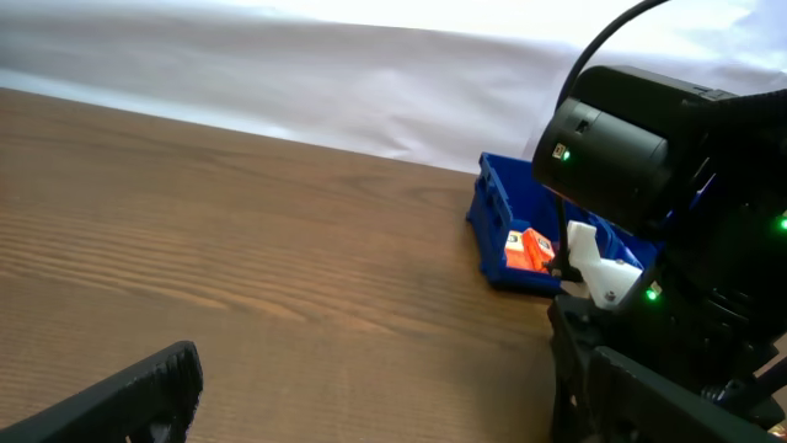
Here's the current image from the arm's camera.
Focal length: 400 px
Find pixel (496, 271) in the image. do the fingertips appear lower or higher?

lower

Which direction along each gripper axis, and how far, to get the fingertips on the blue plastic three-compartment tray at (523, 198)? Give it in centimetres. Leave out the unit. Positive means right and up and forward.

(14.9, -12.5, 40.4)

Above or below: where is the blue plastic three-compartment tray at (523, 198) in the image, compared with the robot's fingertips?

above

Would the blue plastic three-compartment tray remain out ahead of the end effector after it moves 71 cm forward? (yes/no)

no

